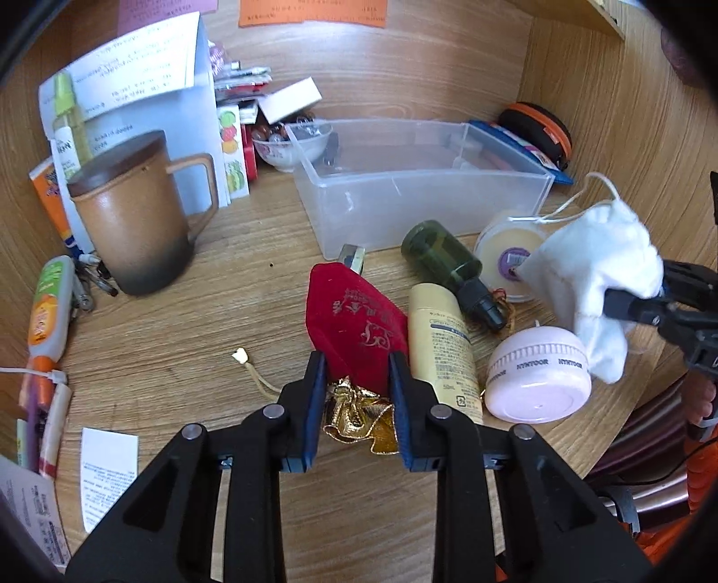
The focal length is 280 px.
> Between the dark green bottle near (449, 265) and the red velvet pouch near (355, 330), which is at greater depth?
the dark green bottle
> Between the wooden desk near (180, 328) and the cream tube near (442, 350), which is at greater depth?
the wooden desk
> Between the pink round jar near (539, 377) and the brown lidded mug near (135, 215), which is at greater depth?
the brown lidded mug
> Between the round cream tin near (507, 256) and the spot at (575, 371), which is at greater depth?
the round cream tin near (507, 256)
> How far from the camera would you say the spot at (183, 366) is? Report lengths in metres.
0.15 m
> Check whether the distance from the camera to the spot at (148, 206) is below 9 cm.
nope
